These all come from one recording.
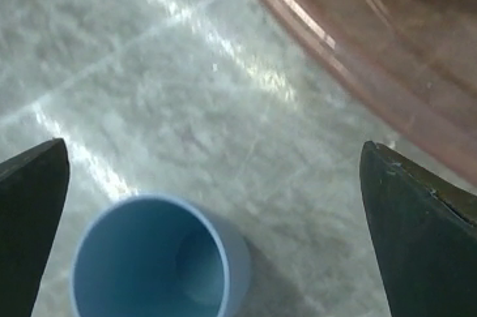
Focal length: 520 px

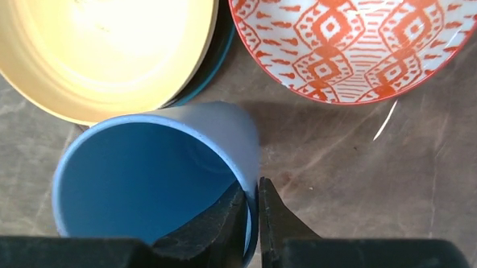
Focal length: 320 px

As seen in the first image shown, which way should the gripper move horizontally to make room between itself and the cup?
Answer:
Right
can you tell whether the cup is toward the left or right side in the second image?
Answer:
Left
